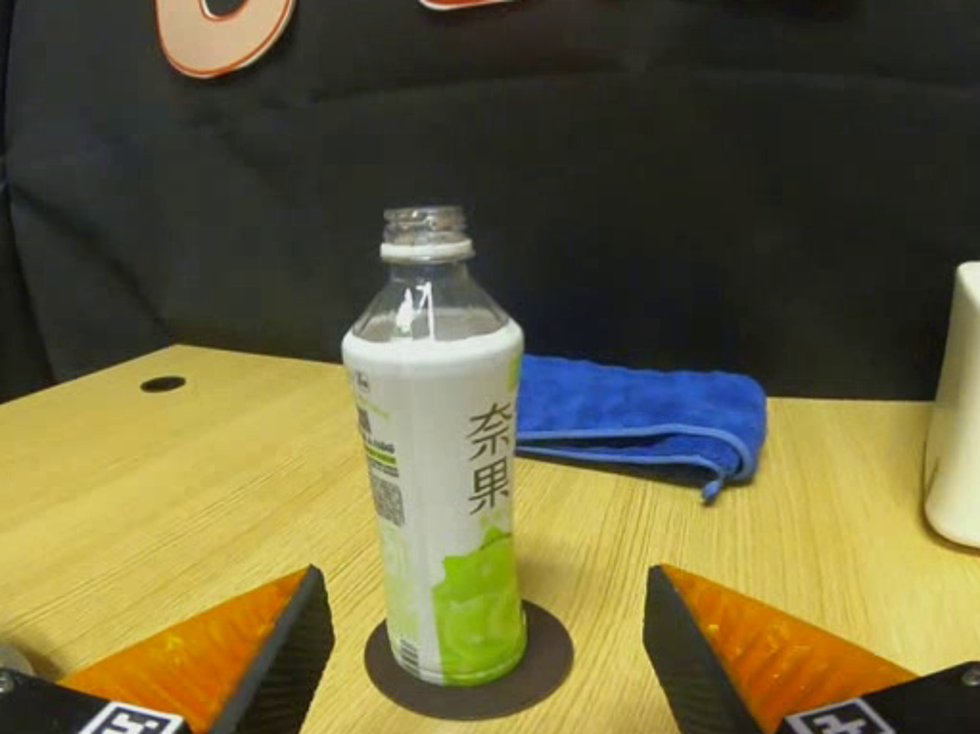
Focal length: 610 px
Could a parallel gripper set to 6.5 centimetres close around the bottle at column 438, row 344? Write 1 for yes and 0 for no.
1

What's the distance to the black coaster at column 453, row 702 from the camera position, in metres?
0.199 metres

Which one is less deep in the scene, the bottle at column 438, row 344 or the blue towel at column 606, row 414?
The bottle

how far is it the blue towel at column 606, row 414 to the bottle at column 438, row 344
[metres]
0.263 metres

